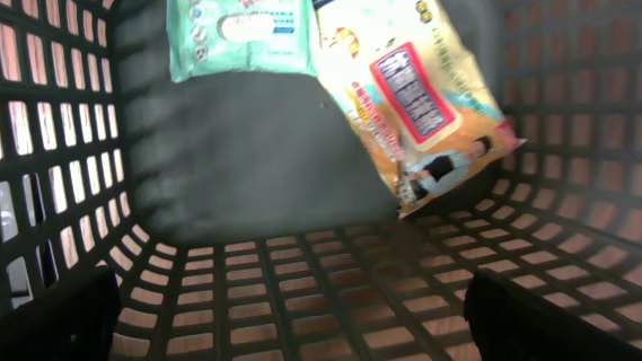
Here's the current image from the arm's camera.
Using the camera on my hand, how far up or down is the mint-green pack seen at (240, 21) from where I point (millimetres)?
=> up by 42
The mint-green pack seen at (240, 21): still ahead of the fingertips after they advance 300 mm in the direction they face? Yes or no?
=> No.
Right or left: which way to slide the gripper toward the bag seen at (398, 73)?
=> right
